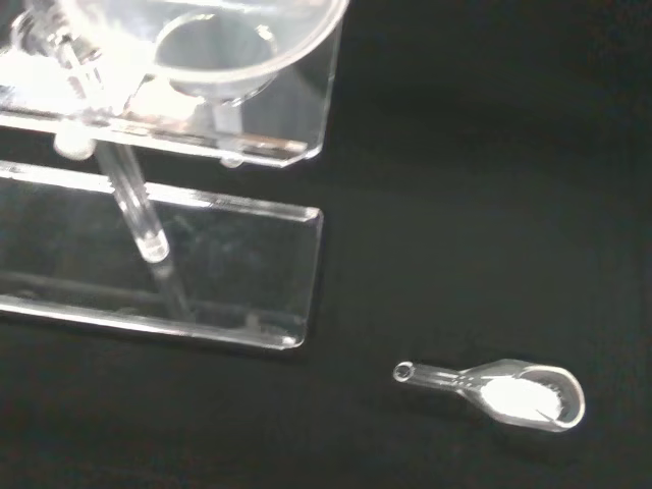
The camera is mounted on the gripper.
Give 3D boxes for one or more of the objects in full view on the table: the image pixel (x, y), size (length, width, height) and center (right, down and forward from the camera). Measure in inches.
1. glass weighing funnel: [549, 398]; [4.2, 1.3, 0.6]; [3.7, 3.3, 14.2] in

